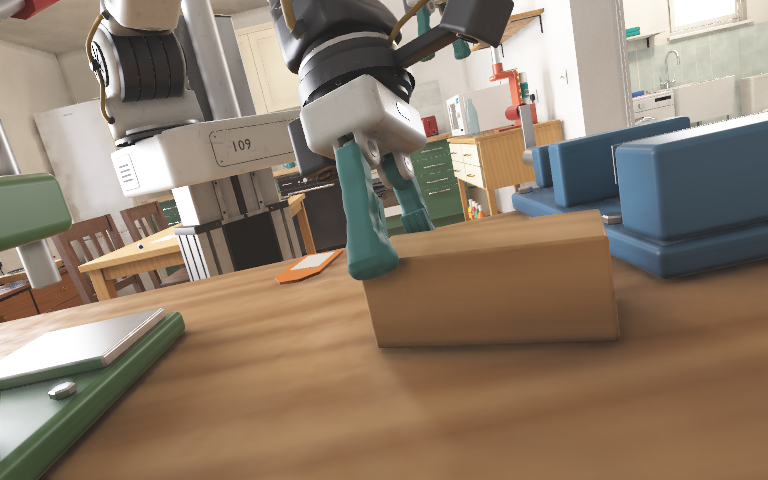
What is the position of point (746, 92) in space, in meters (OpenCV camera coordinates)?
(3.698, -1.505, 4.718)

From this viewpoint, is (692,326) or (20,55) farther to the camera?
(20,55)

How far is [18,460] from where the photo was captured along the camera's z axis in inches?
7.48

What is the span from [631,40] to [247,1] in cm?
376.8

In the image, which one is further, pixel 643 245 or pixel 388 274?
pixel 643 245

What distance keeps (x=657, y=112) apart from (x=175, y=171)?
183.73 inches

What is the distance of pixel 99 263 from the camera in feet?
6.382

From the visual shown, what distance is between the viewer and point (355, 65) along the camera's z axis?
244 millimetres

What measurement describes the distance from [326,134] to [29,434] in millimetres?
194

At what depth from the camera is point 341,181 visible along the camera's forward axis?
9.24 inches

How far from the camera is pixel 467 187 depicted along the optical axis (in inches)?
172.13

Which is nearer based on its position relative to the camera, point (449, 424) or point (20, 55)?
point (449, 424)

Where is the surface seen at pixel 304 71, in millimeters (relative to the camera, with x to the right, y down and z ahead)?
(-45, -95, 262)

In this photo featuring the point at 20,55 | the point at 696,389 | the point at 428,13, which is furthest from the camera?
the point at 20,55

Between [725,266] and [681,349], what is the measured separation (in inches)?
3.87

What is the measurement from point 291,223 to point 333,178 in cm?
76.2

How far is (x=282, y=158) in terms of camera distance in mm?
727

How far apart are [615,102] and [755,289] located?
2.520 meters

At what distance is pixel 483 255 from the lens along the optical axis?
217mm

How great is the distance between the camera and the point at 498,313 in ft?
0.728

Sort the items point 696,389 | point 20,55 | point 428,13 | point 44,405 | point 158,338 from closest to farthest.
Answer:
point 696,389, point 44,405, point 158,338, point 428,13, point 20,55

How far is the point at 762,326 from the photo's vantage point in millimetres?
194

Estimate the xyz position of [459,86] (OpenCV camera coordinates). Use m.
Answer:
(0.774, -1.573, 4.738)
